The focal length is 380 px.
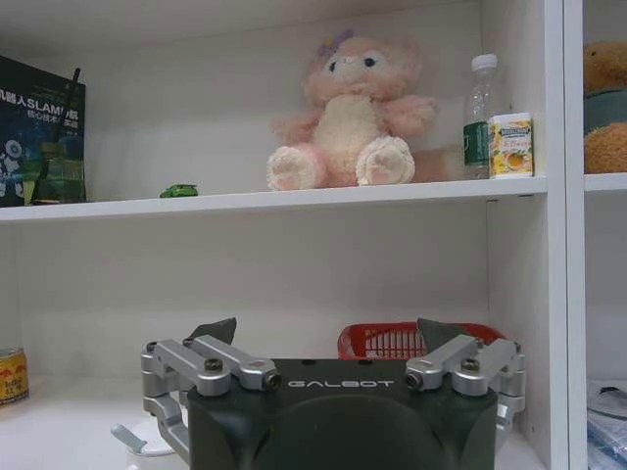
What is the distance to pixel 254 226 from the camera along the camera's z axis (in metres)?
0.730

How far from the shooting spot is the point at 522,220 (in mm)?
500

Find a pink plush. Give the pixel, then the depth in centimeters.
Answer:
(352, 117), 56.1 centimeters

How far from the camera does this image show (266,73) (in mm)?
708

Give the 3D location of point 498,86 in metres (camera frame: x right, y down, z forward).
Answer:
(0.261, -0.209, 0.522)

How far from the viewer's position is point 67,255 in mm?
802

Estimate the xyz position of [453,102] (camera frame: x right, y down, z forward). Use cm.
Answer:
(24.8, -23.4, 65.5)

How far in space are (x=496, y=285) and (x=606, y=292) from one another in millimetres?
196

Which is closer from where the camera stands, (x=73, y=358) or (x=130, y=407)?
(x=130, y=407)

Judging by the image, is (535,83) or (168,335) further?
(168,335)

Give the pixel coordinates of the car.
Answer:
[178,191]

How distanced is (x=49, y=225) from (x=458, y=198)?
807 millimetres

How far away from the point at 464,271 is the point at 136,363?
0.671 metres

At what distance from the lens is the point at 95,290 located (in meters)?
0.795

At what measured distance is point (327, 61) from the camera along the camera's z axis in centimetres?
60.9

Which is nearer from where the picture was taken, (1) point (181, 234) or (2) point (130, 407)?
(2) point (130, 407)

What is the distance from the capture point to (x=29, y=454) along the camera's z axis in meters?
0.531

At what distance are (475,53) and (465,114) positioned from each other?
0.186 metres

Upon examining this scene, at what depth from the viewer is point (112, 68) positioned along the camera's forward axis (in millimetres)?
758
